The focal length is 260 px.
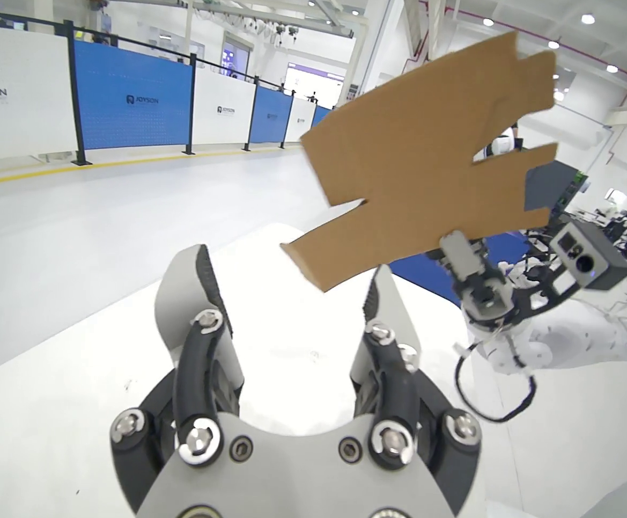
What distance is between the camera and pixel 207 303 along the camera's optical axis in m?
0.090

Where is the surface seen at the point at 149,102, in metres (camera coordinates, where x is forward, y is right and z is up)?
(2.506, -1.685, 1.614)

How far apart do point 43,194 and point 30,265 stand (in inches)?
33.17

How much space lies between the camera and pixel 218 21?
16.147 ft

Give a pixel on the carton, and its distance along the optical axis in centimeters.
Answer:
(423, 158), 19.7 centimeters

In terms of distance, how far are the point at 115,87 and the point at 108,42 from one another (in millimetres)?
714

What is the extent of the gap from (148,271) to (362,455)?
158.0 cm

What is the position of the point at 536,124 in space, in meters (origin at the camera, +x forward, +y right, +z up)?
(5.384, 4.633, 2.788)

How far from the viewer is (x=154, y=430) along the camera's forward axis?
0.067 meters

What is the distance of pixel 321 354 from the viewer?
427 mm

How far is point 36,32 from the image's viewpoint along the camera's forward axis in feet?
4.854

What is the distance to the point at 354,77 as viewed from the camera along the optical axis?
5465 mm

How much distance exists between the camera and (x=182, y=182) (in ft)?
8.026

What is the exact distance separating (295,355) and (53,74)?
2.794 m

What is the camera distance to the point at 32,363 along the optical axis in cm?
26.4

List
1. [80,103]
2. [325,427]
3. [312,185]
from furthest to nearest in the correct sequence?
[312,185], [80,103], [325,427]

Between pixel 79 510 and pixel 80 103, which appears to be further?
pixel 80 103

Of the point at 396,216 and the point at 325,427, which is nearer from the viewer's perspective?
the point at 396,216
